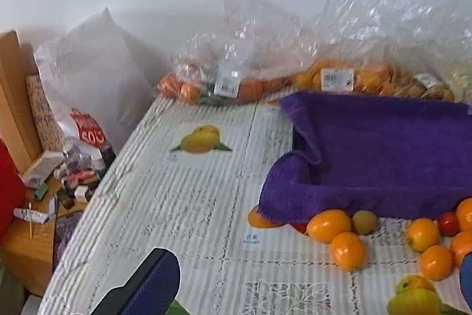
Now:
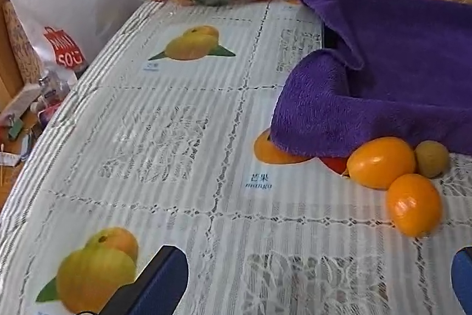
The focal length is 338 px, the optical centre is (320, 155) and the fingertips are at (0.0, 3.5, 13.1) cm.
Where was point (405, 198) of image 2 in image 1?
[341, 248]
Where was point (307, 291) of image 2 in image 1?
[281, 302]
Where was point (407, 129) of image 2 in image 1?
[347, 204]
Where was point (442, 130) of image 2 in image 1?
[373, 203]
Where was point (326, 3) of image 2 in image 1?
[297, 110]
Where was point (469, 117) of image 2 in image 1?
[389, 193]
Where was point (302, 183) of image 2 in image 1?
[279, 240]
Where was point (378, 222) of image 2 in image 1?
[326, 263]
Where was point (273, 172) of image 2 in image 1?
[260, 233]
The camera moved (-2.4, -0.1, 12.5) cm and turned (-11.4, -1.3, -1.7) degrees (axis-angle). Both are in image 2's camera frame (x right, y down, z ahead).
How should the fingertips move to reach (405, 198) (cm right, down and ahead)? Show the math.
Same point in image 1: (341, 248)
Lens distortion: small
With the camera's turn undone = (341, 248) rotated by (11.4, 1.3, 1.7) degrees = (346, 179)
Shift in x = 346 − 405 = -59 px
Pixels from centre = 346 − 320 = 26 px
Depth = (focal length × move right − pixels from centre × move ahead) / shift = (338 × (-2.4) − 26 × 12.5) / (-59) = (-811.2 − 325) / (-59) = -1136.2 / (-59) = 19.3 cm
Right of the camera ≈ 5.0 cm
Down from the camera ≈ 2.6 cm
Offset = (right, down, depth) − fingertips = (5.0, 2.6, 19.3) − (0.0, 3.5, 13.1) = (5.0, -0.9, 6.2) cm
Between the fingers? no
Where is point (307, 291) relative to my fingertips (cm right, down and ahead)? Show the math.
Same point in image 1: (281, 302)
Lens distortion: too large to triangulate
Depth by eye ≈ 16.8 cm
Right of the camera ≈ -0.7 cm
Down from the camera ≈ 7.2 cm
Offset = (right, down, depth) − fingertips = (-0.7, 7.2, 16.8) − (0.0, 3.5, 13.1) = (-0.7, 3.7, 3.7) cm
Between the fingers? no
